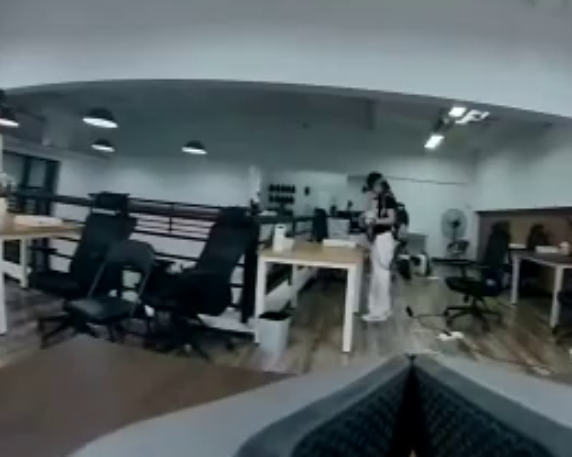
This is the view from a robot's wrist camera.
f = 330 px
Comparing the spot at pixel (522,40) with the spot at pixel (386,293), the object at greater depth is the spot at pixel (386,293).
The spot at pixel (234,321) appears at a camera distance of 2.87 m.
In this image, the depth of the spot at pixel (155,379) is roughly 0.64 m.
The spot at pixel (293,299) appears at a camera distance of 3.75 m.
Along the camera's viewing axis, the spot at pixel (454,343) is 2.59 m out.
The spot at pixel (210,348) lies at roughly 2.58 m from the camera.
In the real scene, the spot at pixel (454,343) and the spot at pixel (293,299) are separated by 1.79 m, point to point.
